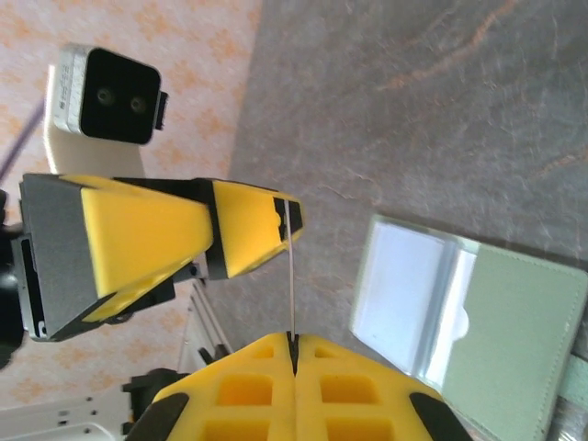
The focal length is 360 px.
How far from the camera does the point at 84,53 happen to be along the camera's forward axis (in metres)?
0.160

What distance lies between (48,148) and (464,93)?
0.251 metres

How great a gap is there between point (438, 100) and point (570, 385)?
19.0cm

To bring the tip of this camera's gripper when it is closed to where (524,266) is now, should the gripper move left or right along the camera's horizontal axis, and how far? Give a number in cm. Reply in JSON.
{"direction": "right", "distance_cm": 12.3}

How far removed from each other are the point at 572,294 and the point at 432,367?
9.8 centimetres

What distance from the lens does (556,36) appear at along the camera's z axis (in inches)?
7.71

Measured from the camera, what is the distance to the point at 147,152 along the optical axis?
2.103ft

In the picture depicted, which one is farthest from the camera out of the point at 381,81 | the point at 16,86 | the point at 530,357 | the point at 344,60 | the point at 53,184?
the point at 16,86

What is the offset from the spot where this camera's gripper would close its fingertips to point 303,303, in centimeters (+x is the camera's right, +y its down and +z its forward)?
(0.6, 5.9, 29.8)

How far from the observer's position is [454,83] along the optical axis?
25.0 centimetres

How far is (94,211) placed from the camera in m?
0.111

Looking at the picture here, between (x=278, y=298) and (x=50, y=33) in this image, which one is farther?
(x=50, y=33)

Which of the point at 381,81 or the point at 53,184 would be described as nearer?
the point at 53,184

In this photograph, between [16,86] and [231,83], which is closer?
[16,86]

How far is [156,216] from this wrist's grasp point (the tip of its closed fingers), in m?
0.062

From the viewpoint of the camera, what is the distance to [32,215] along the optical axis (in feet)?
0.404

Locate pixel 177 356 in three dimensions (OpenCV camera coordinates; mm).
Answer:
(-263, 306, 785)

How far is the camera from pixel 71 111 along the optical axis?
0.166 m

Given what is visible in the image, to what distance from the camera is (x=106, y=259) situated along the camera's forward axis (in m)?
0.111

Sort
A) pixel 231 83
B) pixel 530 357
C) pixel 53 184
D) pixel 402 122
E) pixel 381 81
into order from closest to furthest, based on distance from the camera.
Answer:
pixel 53 184 → pixel 530 357 → pixel 402 122 → pixel 381 81 → pixel 231 83

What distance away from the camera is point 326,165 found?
380 mm

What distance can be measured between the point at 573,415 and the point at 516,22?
217 millimetres

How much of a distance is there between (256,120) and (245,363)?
0.521m

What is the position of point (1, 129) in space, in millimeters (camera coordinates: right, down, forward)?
(-452, -135, 543)

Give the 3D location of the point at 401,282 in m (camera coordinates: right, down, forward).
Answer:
(0.074, 0.046, 0.256)

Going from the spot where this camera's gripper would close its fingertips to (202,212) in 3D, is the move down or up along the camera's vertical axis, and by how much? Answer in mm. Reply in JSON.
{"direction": "up", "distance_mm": 37}

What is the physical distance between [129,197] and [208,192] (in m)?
0.093
